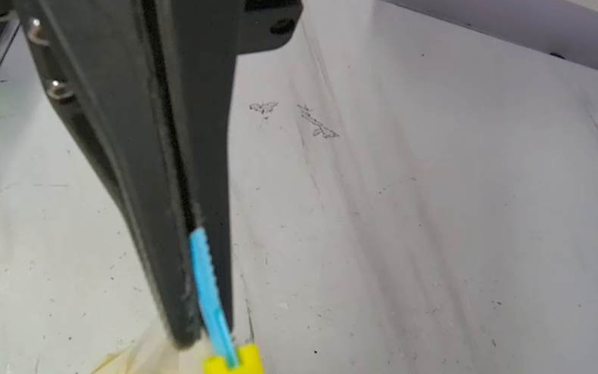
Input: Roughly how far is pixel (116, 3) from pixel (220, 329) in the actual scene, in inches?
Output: approx 2.2 inches
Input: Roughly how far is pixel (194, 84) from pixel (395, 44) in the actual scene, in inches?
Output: approx 20.2 inches
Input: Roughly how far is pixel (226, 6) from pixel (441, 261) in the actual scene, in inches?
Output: approx 16.7 inches
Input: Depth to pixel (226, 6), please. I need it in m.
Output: About 0.087 meters from the camera.
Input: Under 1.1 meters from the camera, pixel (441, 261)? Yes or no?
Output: Yes
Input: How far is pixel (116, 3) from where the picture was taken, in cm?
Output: I'd estimate 8.0 centimeters.
